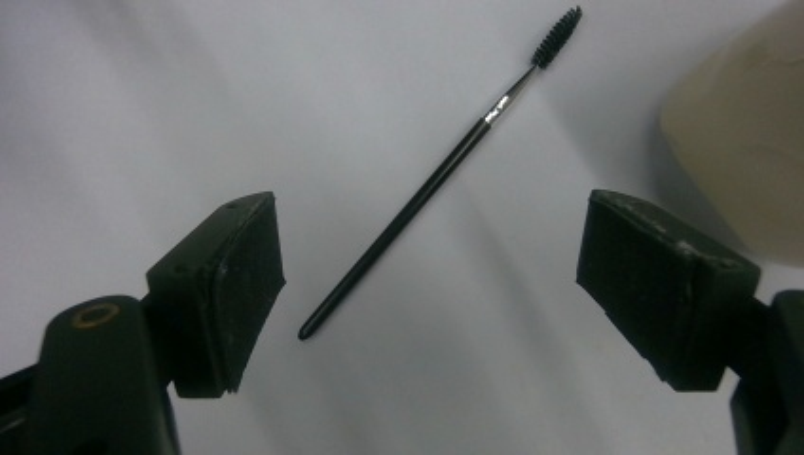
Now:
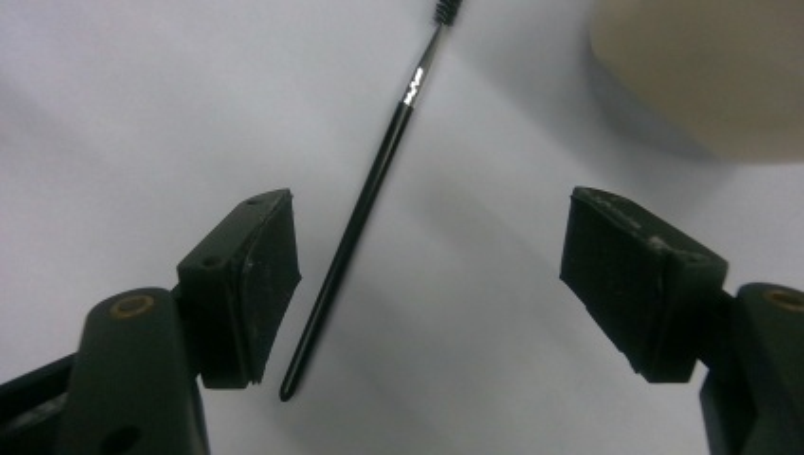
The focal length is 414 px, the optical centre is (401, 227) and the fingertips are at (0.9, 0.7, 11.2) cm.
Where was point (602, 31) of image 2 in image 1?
[672, 106]
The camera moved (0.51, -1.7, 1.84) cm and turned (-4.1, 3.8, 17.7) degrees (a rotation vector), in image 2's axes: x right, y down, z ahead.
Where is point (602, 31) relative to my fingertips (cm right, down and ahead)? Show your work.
Match in image 1: (672, 106)
Lens distortion: small
With the camera's turn undone = (672, 106) rotated by (4.1, -3.8, -17.7) degrees = (589, 6)
Disparity in y = 6 − 31 = -25 px
Pixels from centre = 6 − 227 = -221 px
Depth = (focal length × move down − pixels from centre × move ahead) ÷ disparity = (414 × (-1.7) − (-221) × 1.84) ÷ (-25) = (-703.8 − (-406.64)) ÷ (-25) = -297.16 ÷ (-25) = 11.9 cm
Right of the camera = (x − centre x) × depth ÷ focal length = (602 − 401) × 11.9 ÷ 414 = 5.8 cm
Down from the camera = (y − centre y) × depth ÷ focal length = (31 − 227) × 11.9 ÷ 414 = -5.6 cm
Offset = (right, down, depth) − fingertips = (5.8, -5.6, 11.9) − (0.9, 0.7, 11.2) = (4.9, -6.3, 0.7) cm
Is that point where the fingertips would close? no
